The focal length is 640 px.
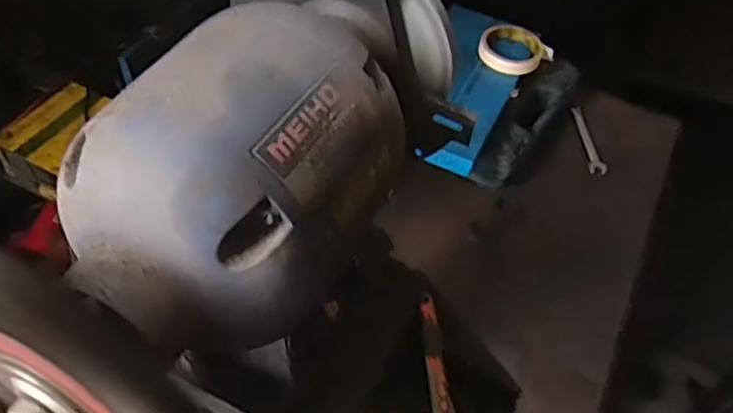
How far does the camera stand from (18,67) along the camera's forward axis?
93.9 cm

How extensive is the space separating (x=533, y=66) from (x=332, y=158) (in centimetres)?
73.4

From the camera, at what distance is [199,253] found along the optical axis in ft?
0.868

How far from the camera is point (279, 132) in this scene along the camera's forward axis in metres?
0.285

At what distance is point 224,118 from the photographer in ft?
0.911

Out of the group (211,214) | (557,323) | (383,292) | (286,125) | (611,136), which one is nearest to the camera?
(211,214)

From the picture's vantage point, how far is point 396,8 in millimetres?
394

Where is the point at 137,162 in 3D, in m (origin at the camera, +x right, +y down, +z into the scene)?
(-0.094, -0.018, 0.264)

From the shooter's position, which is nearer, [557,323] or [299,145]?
[299,145]

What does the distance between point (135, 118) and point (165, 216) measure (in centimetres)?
4.8

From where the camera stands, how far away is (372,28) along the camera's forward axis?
394 millimetres

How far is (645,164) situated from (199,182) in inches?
32.82

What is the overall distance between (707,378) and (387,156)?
5.344ft

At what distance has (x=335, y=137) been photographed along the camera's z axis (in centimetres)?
30.5

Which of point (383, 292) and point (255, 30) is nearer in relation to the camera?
point (255, 30)

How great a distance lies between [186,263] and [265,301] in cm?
3.8

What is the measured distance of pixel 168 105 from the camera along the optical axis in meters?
0.281

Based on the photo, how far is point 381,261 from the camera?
464mm

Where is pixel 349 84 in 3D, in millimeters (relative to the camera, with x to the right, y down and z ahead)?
(-8, -60, 319)

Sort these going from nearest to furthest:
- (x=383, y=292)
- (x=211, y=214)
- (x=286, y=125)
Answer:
(x=211, y=214) < (x=286, y=125) < (x=383, y=292)

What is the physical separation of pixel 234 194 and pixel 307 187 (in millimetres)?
36

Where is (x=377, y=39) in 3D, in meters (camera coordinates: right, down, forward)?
(0.007, -0.103, 0.397)

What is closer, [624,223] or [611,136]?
[624,223]
